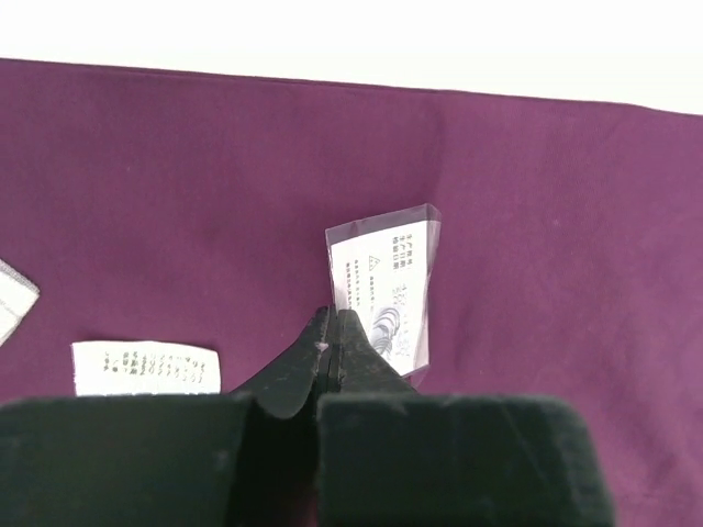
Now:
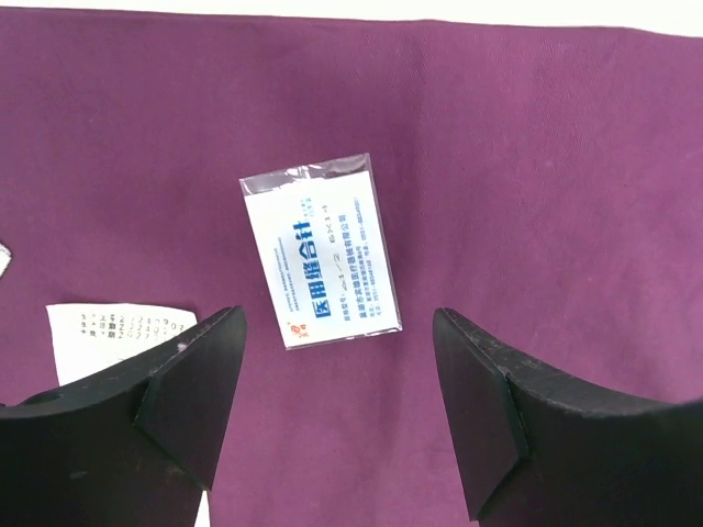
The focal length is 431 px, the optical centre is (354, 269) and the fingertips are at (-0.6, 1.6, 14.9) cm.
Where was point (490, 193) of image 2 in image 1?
[501, 247]
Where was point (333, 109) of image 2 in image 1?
[359, 167]
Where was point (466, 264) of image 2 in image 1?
[477, 310]
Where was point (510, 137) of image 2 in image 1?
[521, 197]
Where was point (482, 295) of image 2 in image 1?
[491, 341]
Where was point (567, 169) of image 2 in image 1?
[572, 228]
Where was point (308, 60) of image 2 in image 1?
[338, 122]
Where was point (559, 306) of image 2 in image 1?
[561, 353]
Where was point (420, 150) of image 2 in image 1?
[439, 207]
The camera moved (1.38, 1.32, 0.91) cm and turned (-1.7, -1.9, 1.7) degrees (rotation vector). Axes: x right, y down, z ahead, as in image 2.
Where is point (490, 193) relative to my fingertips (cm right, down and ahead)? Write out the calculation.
Match in image 1: (501, 247)
Lens distortion: small
Without the rotation = (501, 247) rotated by (1.7, 1.9, -1.7) degrees = (517, 229)
Parallax in y = 229 − 193 = 36 px
Pixels from centre = 229 − 269 = -40 px
Depth = (focal length × move down − pixels from centre × move ahead) / parallax = (431 × 1.32 − (-40) × 0.91) / 36 = (568.92 − (-36.4)) / 36 = 605.32 / 36 = 16.8 cm
Right of the camera = (x − centre x) × depth / focal length = (490 − 354) × 16.8 / 431 = 5.3 cm
Down from the camera = (y − centre y) × depth / focal length = (193 − 269) × 16.8 / 431 = -3.0 cm
Offset = (right, down, depth) − fingertips = (5.3, -3.0, 16.8) − (-0.6, 1.6, 14.9) = (5.9, -4.6, 1.9) cm
Would closing now pinch that exact spot? no
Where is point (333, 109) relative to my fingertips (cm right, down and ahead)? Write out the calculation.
Match in image 1: (359, 167)
Lens distortion: small
Without the rotation = (359, 167) rotated by (1.7, 1.9, -1.7) degrees = (370, 153)
Parallax in y = 153 − 109 = 44 px
Pixels from centre = 153 − 269 = -116 px
Depth = (focal length × move down − pixels from centre × move ahead) / parallax = (431 × 1.32 − (-116) × 0.91) / 44 = (568.92 − (-105.56)) / 44 = 674.48 / 44 = 15.3 cm
Right of the camera = (x − centre x) × depth / focal length = (333 − 354) × 15.3 / 431 = -0.7 cm
Down from the camera = (y − centre y) × depth / focal length = (109 − 269) × 15.3 / 431 = -5.7 cm
Offset = (right, down, depth) − fingertips = (-0.7, -5.7, 15.3) − (-0.6, 1.6, 14.9) = (-0.1, -7.3, 0.4) cm
Would closing now pinch that exact spot? no
